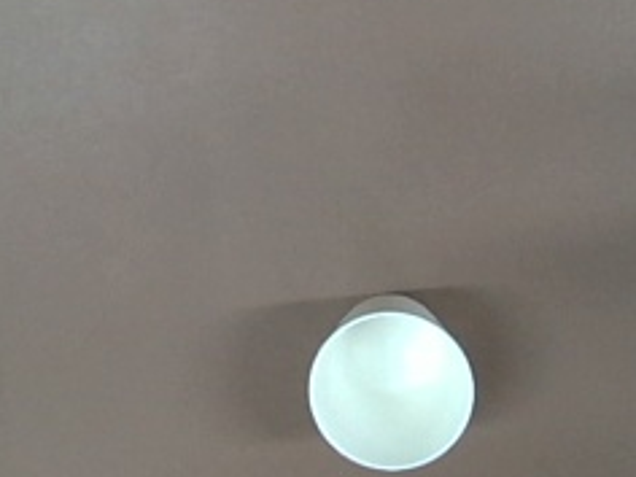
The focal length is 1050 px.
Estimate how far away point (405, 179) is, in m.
0.561
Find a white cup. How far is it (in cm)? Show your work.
Position in the image: (392, 378)
Edges: (334, 332), (449, 446)
Span in pixels = √((449 - 334)² + (446 - 332)²) = 162 px
Actual span ≈ 7.6 cm
Depth = focal length × actual span / span in pixels = 1050 × 7.6 / 162 = 49.3 cm
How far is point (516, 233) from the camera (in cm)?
56.1
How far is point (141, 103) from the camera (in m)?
0.563
